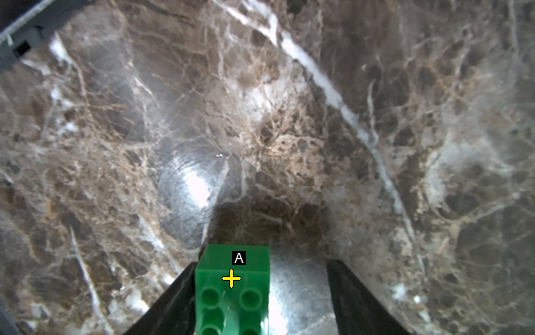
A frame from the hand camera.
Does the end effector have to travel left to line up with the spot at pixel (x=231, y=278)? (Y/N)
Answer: Y
